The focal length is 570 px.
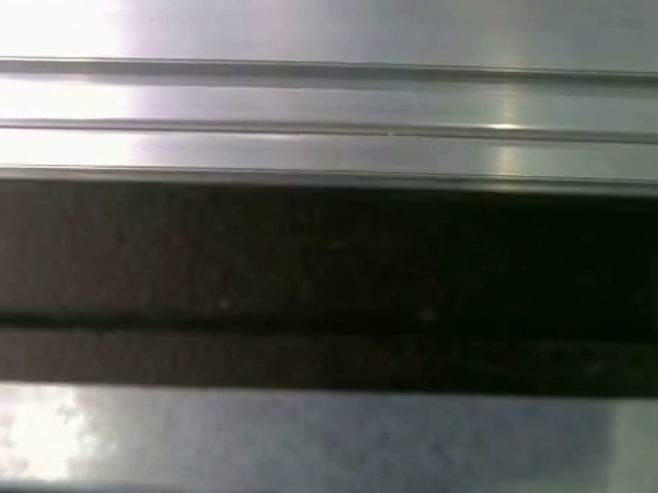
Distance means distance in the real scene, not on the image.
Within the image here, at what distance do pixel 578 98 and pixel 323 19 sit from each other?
99 mm

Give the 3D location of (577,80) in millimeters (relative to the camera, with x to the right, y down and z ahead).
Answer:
(92, -61, 221)

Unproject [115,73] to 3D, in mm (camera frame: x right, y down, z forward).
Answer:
(-79, -64, 210)

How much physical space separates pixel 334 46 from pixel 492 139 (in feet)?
0.222

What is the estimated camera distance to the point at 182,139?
0.211 meters

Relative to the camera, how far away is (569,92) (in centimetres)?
22.0

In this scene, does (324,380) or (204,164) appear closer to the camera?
(324,380)

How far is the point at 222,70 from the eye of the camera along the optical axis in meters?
0.213

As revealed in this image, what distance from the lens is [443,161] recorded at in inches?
8.48

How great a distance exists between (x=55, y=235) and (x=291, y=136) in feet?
0.611

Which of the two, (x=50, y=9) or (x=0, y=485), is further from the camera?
(x=50, y=9)

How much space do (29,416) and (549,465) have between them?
3.0 cm

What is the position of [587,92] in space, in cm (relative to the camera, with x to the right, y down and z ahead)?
(9.6, -5.7, 22.0)

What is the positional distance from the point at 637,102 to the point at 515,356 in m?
0.223

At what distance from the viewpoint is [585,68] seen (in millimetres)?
220

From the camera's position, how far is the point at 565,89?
220 millimetres

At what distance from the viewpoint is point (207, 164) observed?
0.210m

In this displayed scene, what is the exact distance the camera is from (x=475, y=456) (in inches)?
1.27

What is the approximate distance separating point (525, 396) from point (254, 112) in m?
0.193

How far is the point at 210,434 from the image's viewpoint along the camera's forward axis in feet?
0.104

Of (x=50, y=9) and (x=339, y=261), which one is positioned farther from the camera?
(x=50, y=9)
